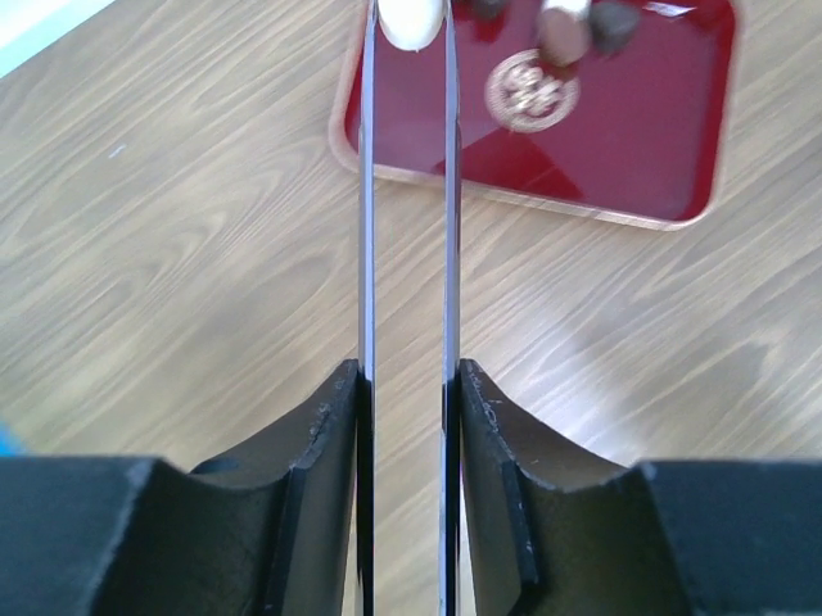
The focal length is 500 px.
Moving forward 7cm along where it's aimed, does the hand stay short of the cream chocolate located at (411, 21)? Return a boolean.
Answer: True
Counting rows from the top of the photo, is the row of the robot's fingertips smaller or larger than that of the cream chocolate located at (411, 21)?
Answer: Larger
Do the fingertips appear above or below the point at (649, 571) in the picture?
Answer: Above
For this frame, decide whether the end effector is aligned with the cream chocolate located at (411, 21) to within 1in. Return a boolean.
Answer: False
